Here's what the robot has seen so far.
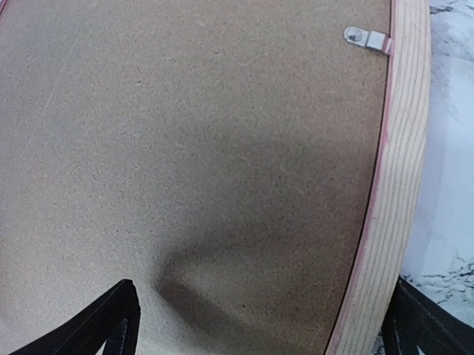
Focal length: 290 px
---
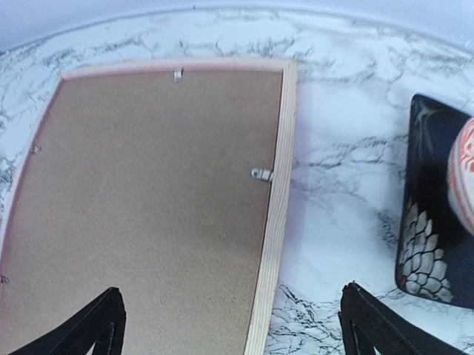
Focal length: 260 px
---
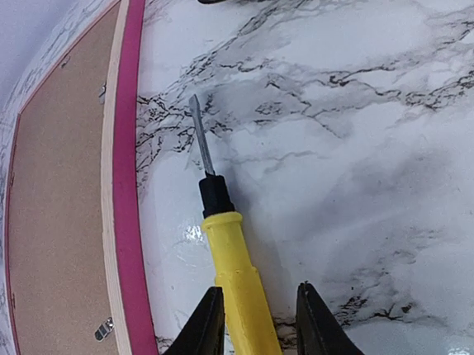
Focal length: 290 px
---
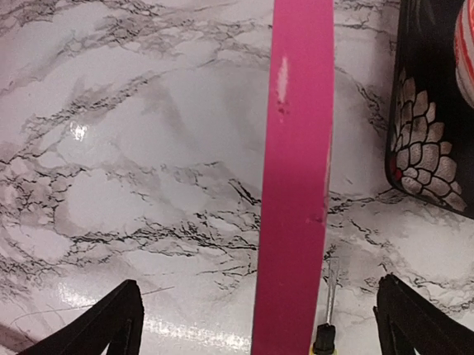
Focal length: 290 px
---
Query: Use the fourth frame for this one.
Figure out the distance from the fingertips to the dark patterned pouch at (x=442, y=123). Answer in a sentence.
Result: Distance is 162 millimeters.
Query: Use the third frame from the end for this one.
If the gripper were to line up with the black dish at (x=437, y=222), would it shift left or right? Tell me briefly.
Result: Right for the black dish at (x=437, y=222).
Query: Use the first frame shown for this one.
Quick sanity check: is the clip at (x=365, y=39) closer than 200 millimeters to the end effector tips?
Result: Yes
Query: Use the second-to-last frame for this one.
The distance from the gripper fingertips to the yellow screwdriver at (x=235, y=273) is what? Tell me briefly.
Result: 18 millimeters from the fingertips.
